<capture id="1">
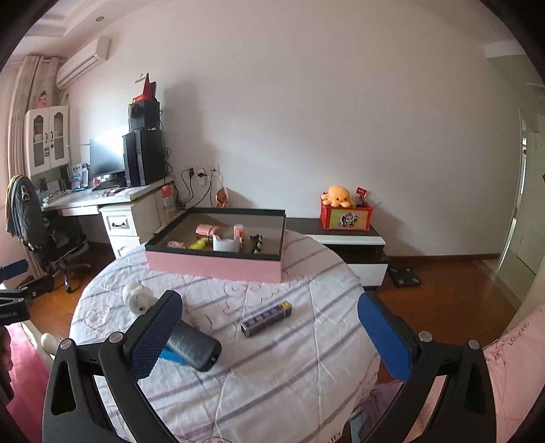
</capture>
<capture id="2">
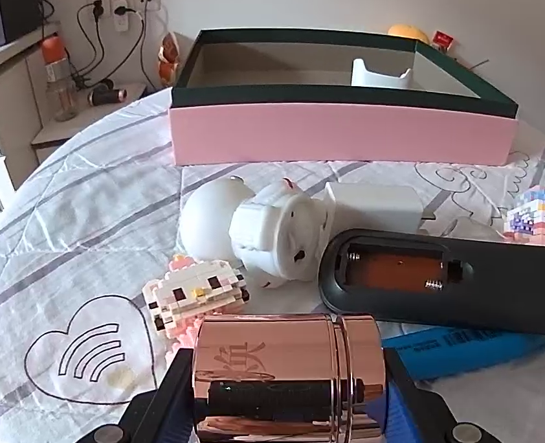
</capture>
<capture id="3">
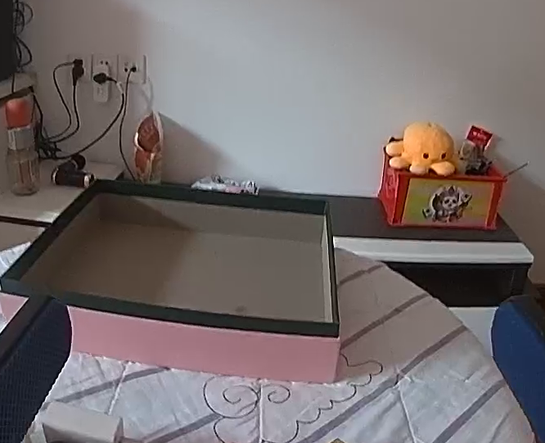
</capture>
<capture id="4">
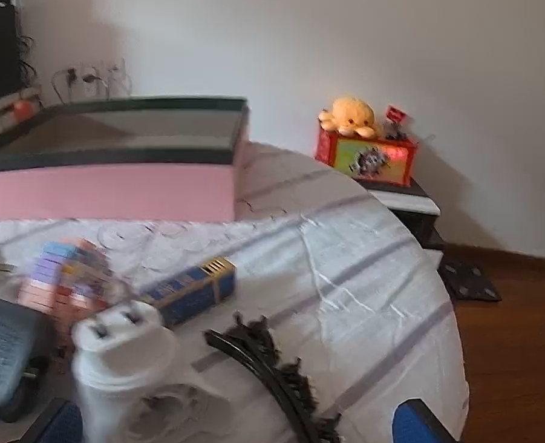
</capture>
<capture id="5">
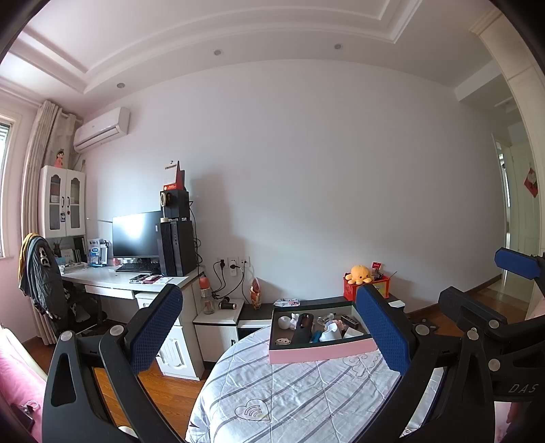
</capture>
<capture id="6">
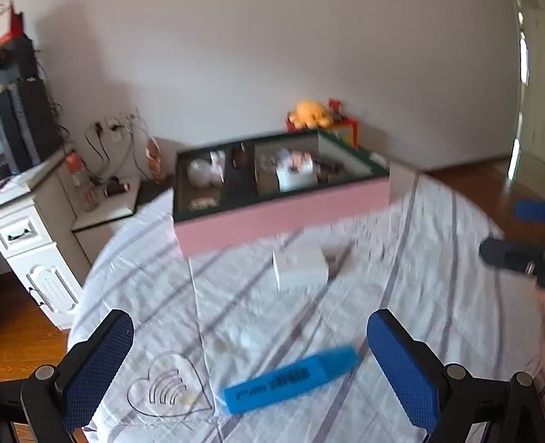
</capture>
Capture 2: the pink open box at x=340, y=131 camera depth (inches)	11
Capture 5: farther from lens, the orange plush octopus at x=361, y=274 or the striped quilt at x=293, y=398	orange plush octopus
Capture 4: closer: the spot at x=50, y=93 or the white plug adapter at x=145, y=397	white plug adapter at x=145, y=397
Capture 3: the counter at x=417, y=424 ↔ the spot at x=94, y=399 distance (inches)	9
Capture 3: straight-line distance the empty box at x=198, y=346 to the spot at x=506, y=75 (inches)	54
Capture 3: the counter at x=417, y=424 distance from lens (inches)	13
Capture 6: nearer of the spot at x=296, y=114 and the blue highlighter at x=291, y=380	blue highlighter at x=291, y=380
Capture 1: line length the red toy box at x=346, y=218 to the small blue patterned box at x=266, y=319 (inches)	45
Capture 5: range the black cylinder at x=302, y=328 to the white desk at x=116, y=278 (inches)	55
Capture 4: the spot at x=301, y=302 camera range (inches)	8
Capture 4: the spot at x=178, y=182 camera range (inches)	11
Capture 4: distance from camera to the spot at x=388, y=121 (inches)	54
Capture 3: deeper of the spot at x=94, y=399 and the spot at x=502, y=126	spot at x=502, y=126
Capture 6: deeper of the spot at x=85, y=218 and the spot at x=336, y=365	spot at x=85, y=218
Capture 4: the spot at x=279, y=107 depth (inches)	54
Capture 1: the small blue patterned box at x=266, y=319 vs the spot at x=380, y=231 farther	spot at x=380, y=231
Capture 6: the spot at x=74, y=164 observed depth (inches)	36
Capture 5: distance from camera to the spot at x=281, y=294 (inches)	62
